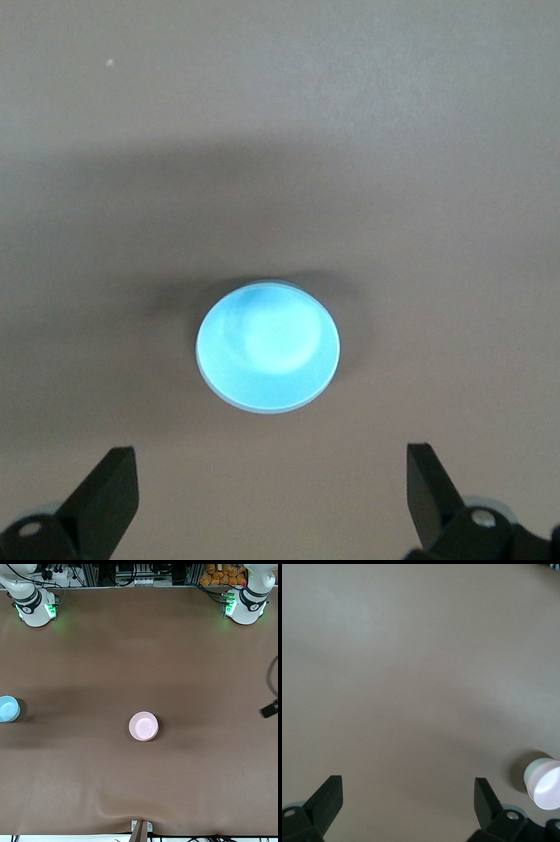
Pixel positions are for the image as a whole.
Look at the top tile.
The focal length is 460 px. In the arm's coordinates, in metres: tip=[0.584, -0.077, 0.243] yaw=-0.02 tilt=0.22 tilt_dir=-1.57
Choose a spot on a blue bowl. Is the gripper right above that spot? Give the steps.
Blue bowl: pixel (269, 346)
Where the gripper would land: (285, 258)
Gap right in the image: about -0.016 m
Gap up in the image: about -0.083 m
Image right, in the arm's axes = (cos(yaw), sin(yaw)) = (cos(-0.02), sin(-0.02)) = (1.000, -0.020)
Image up, in the arm's axes = (-sin(yaw), cos(yaw)) = (0.020, 1.000)
Move = gap right * image right + gap up * image up = -0.016 * (1.000, -0.020) + (-0.083) * (0.020, 1.000) = (-0.018, -0.083) m
Target = tip + move = (0.584, -0.077) + (-0.018, -0.083) = (0.566, -0.160) m
Distance to move = sqrt((-0.018)^2 + (-0.083)^2) = 0.085 m
Lined up (within 0.02 m)? 0.085 >= 0.02, so no
